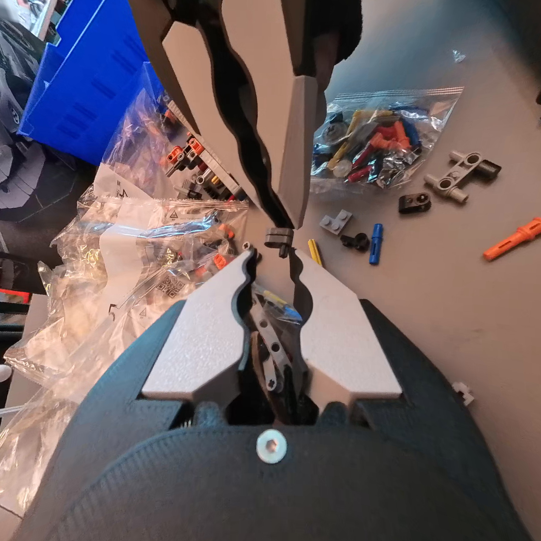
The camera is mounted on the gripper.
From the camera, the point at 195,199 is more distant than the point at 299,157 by 114 mm.
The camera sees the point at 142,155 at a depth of 301 mm.
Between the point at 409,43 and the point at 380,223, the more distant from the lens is the point at 409,43.
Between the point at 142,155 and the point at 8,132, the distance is 226 mm.
